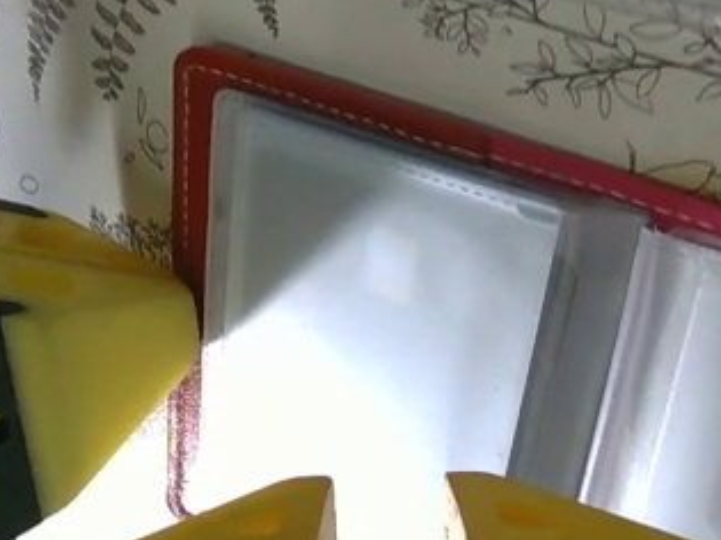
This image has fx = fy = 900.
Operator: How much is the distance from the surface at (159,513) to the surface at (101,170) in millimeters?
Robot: About 82 mm.
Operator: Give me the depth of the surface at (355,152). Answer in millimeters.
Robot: About 127 mm.
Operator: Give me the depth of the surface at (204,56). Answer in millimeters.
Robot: About 150 mm.
